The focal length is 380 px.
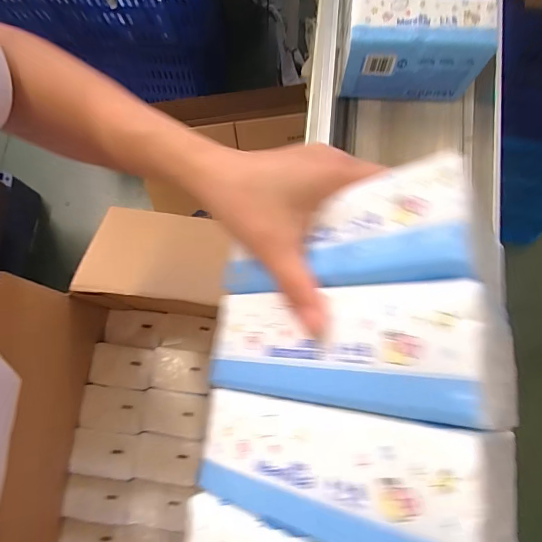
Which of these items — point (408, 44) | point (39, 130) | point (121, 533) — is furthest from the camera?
point (121, 533)

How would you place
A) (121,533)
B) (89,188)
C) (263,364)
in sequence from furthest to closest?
(89,188), (121,533), (263,364)

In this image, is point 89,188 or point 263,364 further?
point 89,188

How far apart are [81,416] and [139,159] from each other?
0.44m

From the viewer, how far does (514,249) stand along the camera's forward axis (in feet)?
4.67

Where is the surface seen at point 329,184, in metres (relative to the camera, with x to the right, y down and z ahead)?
(0.031, -0.047, 0.206)

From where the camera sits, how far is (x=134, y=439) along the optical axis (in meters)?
0.52

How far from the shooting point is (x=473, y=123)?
0.44 metres

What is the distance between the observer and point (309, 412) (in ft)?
0.61

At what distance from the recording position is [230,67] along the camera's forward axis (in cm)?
152.9

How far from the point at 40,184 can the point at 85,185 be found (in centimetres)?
14.8

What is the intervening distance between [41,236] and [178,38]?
862 mm

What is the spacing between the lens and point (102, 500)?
51.1 cm

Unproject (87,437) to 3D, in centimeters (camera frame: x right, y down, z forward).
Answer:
(-25.1, 22.7, 51.9)

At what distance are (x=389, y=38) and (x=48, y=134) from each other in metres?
0.32

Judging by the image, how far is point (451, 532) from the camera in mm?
140

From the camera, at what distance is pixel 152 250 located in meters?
0.50

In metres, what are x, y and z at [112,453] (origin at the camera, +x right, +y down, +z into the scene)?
(-0.214, 0.245, 0.513)

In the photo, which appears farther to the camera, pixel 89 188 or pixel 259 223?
pixel 89 188

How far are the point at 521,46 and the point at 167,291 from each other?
0.67 m

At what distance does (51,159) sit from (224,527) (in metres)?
1.37

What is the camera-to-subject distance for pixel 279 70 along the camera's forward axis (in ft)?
4.68

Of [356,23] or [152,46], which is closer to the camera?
[356,23]
